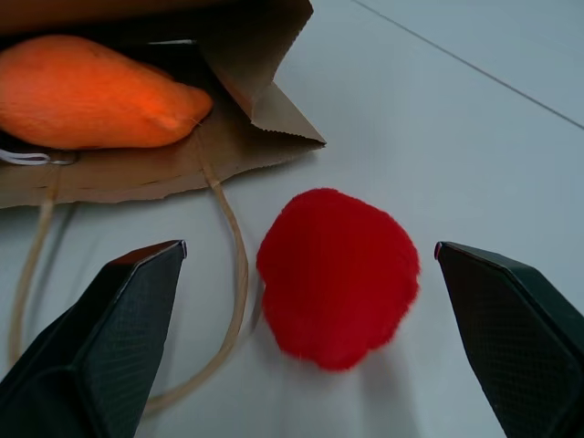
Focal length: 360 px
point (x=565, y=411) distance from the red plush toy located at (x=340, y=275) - 2.4 in
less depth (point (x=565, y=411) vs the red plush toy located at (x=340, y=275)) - point (x=565, y=411)
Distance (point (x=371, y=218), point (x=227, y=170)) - 3.3 in
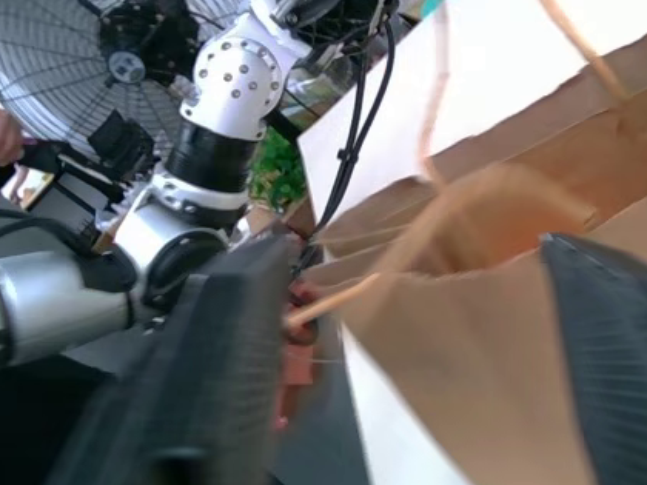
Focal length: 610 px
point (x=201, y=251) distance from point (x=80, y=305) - 3.0 in
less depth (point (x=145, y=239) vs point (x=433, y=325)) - point (x=433, y=325)
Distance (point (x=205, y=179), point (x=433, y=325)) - 10.5 in
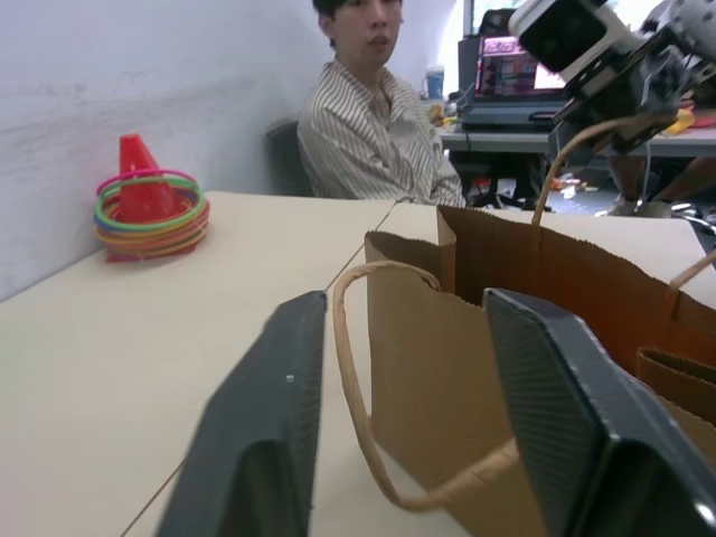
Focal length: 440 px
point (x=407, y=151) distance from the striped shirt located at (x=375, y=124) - 4.1 in
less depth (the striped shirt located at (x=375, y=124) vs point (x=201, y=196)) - point (x=201, y=196)
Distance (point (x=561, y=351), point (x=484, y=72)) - 52.6 in
